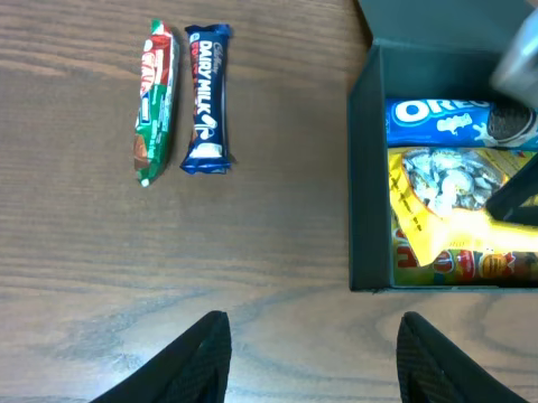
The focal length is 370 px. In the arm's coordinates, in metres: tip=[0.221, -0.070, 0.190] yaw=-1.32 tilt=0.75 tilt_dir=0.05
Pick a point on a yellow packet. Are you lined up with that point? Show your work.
Yellow packet: pixel (444, 179)
Spot straight below the gripper: (261, 313)
Error right in the image ~ 0.132 m
Error up in the image ~ 0.100 m
Image right, in the arm's axes = (cos(yaw), sin(yaw)) = (cos(-1.32), sin(-1.32)) = (0.248, -0.969)
Image up, in the arm's axes = (-sin(yaw), cos(yaw)) = (0.969, 0.248)
Move = error right * image right + error up * image up = 0.132 * (0.248, -0.969) + 0.100 * (0.969, 0.248) = (0.130, -0.103) m
Target = tip + move = (0.221, -0.070) + (0.130, -0.103) = (0.351, -0.173) m
Length of the move = sqrt(0.130**2 + (-0.103)**2) = 0.166 m
Lined up (within 0.02 m)? 0.166 >= 0.02, so no
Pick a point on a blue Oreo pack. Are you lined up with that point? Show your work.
Blue Oreo pack: pixel (426, 122)
Spot straight below the gripper: (261, 313)
Error right in the image ~ 0.126 m
Error up in the image ~ 0.154 m
Image right, in the arm's axes = (cos(yaw), sin(yaw)) = (cos(-1.32), sin(-1.32)) = (0.248, -0.969)
Image up, in the arm's axes = (-sin(yaw), cos(yaw)) = (0.969, 0.248)
Move = error right * image right + error up * image up = 0.126 * (0.248, -0.969) + 0.154 * (0.969, 0.248) = (0.180, -0.084) m
Target = tip + move = (0.221, -0.070) + (0.180, -0.084) = (0.401, -0.154) m
Length of the move = sqrt(0.180**2 + (-0.084)**2) = 0.199 m
Lined up (within 0.02 m)? 0.199 >= 0.02, so no
